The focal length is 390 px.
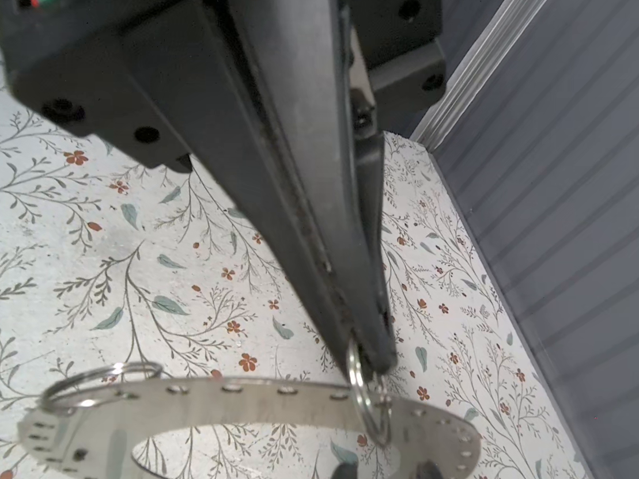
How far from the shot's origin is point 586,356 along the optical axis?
1.671 ft

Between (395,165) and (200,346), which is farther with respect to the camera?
(395,165)

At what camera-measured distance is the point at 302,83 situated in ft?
0.26

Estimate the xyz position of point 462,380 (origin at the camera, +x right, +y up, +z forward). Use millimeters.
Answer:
(184, -170, 462)

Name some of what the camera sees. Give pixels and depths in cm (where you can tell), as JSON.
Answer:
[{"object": "keyring", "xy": [214, 405]}, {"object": "tabletop", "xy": [6, 226], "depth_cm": 36.6}]

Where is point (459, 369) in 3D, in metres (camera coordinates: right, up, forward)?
(0.183, -0.159, 0.471)

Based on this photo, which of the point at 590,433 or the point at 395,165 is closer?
the point at 590,433

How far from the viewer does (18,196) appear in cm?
38.7

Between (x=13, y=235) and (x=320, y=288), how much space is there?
372mm

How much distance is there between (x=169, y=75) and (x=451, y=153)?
2.691 ft

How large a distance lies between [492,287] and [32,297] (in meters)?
0.58

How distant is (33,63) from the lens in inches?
3.63

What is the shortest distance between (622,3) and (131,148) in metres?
0.72

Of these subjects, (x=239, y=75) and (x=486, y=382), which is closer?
(x=239, y=75)

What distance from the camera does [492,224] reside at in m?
0.70

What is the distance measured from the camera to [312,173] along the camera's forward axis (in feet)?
0.26

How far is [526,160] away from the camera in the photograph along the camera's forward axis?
25.59 inches

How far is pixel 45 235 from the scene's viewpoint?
37.4 cm
